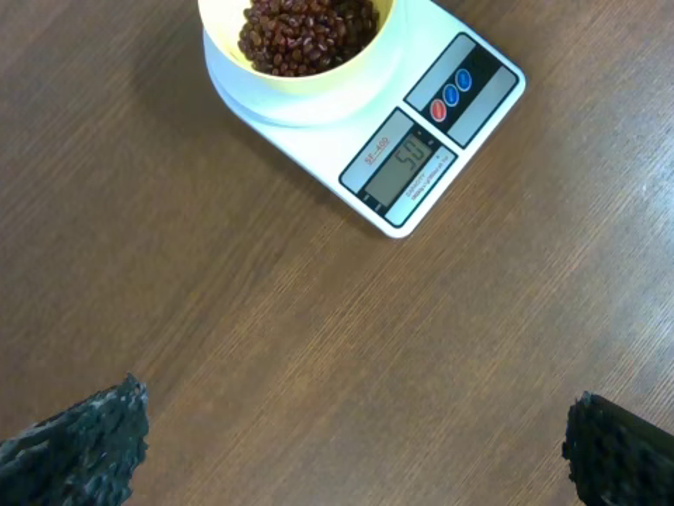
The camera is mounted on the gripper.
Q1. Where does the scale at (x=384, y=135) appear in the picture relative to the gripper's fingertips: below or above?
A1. above

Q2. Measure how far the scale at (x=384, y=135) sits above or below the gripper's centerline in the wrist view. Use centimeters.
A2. 0.6 centimeters up

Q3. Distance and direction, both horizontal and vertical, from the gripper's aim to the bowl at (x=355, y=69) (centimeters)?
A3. 0.5 centimeters left, 5.1 centimeters up

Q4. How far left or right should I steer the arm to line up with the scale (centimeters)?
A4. 1.4 centimeters right

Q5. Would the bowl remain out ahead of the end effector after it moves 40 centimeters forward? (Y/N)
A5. N

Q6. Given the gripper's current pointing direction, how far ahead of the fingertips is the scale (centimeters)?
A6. ~25.1 centimeters

